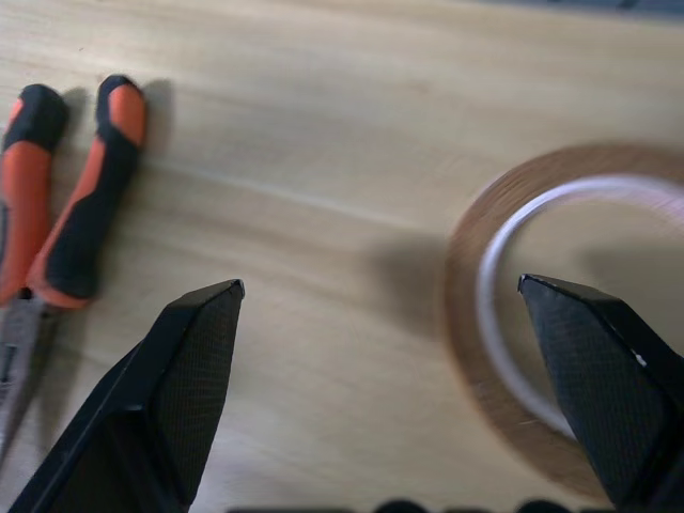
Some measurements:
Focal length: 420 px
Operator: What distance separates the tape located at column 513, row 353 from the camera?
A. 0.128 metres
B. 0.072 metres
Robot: A
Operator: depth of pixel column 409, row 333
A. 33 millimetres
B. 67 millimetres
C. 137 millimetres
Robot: C
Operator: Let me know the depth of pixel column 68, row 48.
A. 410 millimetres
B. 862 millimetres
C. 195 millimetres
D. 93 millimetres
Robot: C
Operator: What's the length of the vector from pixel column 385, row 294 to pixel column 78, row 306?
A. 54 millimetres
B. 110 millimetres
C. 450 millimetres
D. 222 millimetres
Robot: B
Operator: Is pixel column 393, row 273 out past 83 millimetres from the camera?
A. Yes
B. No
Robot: A
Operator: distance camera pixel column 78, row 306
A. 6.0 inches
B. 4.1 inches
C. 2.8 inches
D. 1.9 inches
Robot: A
